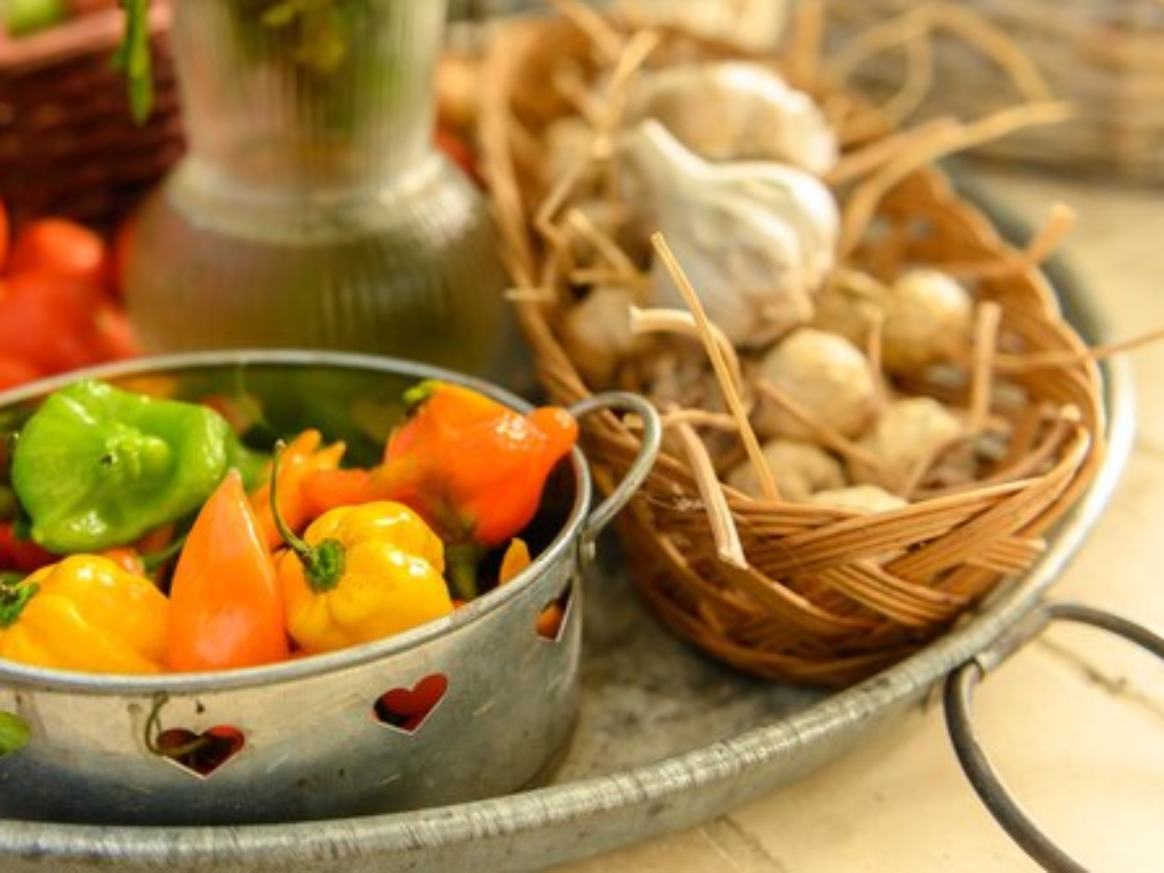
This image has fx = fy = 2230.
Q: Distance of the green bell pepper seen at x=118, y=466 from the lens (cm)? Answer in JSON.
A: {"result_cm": 60.6}
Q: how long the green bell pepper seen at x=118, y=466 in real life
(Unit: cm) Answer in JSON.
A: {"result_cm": 6.4}
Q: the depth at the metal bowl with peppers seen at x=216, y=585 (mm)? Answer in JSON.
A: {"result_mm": 564}
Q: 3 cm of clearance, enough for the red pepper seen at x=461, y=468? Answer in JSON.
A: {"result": false}
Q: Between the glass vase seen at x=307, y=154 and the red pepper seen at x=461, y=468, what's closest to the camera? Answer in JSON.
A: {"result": "red pepper"}
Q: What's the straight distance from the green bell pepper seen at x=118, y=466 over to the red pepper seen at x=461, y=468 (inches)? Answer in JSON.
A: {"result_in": 3.7}
